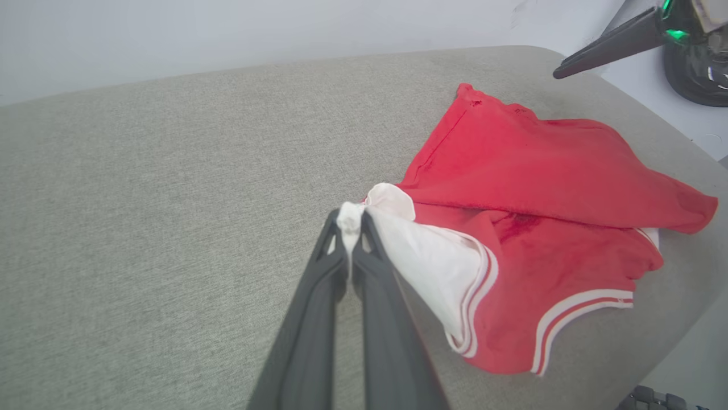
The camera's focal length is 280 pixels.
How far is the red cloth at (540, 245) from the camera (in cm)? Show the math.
Real span: about 23.4 cm
Endpoints: (413, 160), (630, 305)
Span in the image = sqrt((630 - 413)^2 + (305 - 160)^2) = 261 px
Distance = focal length * real span / span in the image = 280 * 23.4 / 261 = 25.1 cm
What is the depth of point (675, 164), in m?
0.372
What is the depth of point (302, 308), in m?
0.064
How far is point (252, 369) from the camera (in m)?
0.170
